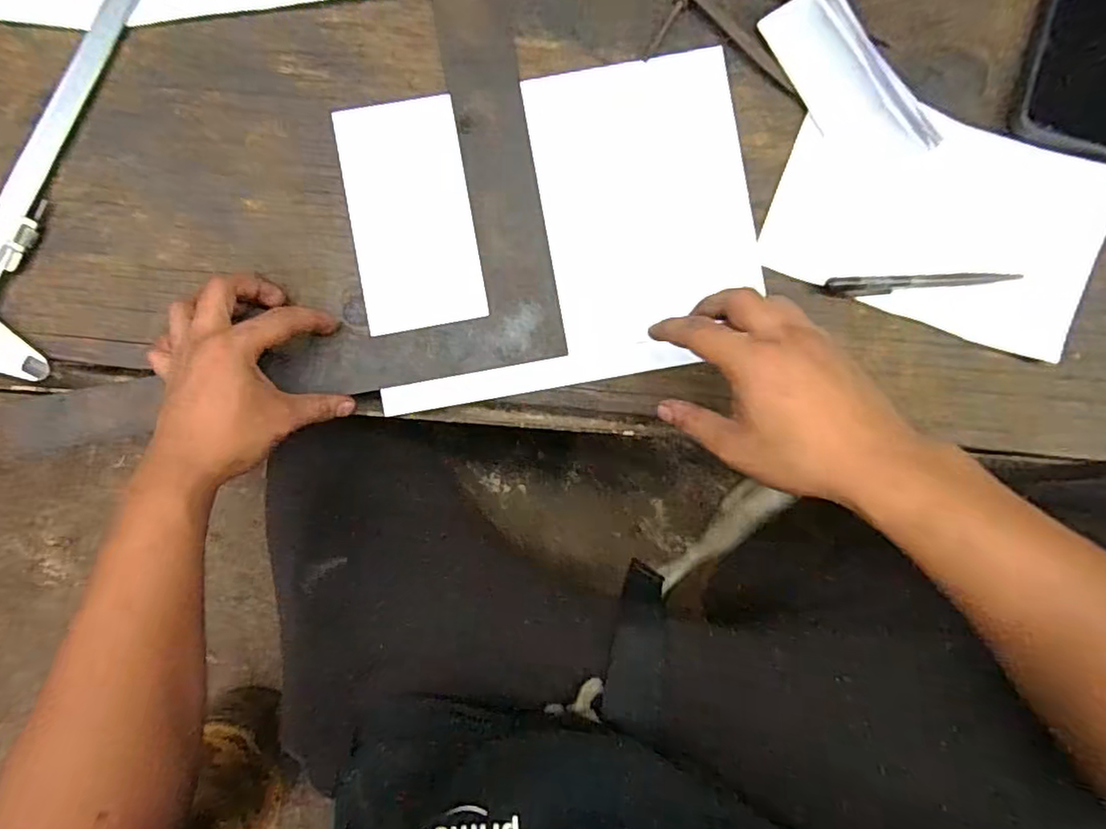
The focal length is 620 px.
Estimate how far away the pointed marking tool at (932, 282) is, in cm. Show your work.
Edges: (818, 288), (1017, 281)
Real size parallel to the image plane ~ 13.7 cm
Apparent size = sqrt((1017 - 818)**2 + (288 - 281)**2) = 199 px
Distance from the camera = focal length * real size / apparent size = 620 * 13.7 / 199 = 42.7 cm
